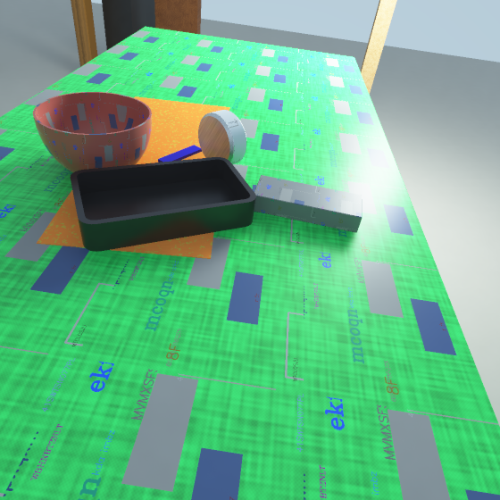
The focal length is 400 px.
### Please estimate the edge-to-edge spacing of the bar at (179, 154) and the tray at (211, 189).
Roughly 57 millimetres

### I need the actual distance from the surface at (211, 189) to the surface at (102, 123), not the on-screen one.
Roughly 224 millimetres

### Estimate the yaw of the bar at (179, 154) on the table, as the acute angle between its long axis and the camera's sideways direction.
Roughly 52°

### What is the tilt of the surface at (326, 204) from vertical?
Roughly 90°

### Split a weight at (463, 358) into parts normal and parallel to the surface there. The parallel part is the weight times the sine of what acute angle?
Roughly 0°

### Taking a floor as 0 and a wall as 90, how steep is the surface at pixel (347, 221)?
Roughly 90°

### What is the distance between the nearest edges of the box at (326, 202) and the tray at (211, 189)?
Roughly 6 millimetres

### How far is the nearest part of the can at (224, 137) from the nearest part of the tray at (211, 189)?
Roughly 18 millimetres

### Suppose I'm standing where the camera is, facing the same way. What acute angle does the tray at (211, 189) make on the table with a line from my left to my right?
Roughly 24°

